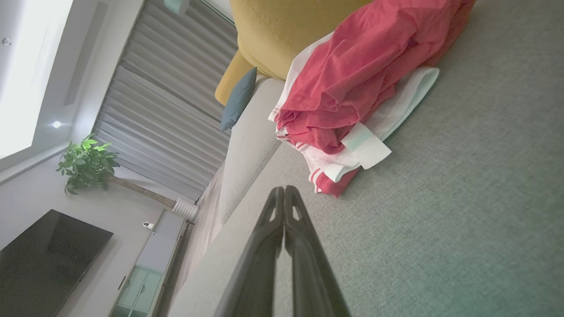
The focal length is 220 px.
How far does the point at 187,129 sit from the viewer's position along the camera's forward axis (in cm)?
375.3

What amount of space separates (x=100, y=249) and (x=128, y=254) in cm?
32.3

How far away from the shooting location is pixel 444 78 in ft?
0.578

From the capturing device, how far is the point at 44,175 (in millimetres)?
2766

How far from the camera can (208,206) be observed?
300.4cm

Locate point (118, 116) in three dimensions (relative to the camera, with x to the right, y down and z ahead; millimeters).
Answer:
(-2690, -976, 3502)

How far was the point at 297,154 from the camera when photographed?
0.336m

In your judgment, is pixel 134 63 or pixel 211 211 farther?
pixel 134 63

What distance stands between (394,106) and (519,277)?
148 millimetres

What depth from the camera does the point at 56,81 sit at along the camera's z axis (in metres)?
2.621

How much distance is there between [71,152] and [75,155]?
6.7 centimetres

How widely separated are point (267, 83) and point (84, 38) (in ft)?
10.126

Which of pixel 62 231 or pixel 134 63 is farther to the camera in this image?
pixel 134 63

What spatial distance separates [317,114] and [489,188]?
134 mm

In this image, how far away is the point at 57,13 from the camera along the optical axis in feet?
6.578

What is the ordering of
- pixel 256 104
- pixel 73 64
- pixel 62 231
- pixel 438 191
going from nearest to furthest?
pixel 438 191
pixel 256 104
pixel 62 231
pixel 73 64

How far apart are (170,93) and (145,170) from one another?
1493mm

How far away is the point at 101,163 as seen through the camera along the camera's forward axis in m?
3.060

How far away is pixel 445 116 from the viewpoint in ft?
0.529

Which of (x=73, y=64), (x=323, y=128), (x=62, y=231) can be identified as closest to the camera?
(x=323, y=128)

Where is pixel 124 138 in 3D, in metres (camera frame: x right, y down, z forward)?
(-2.700, -0.651, 3.645)

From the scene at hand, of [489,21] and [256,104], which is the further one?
[256,104]

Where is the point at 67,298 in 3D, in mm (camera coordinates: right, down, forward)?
(-1984, 1130, 1889)
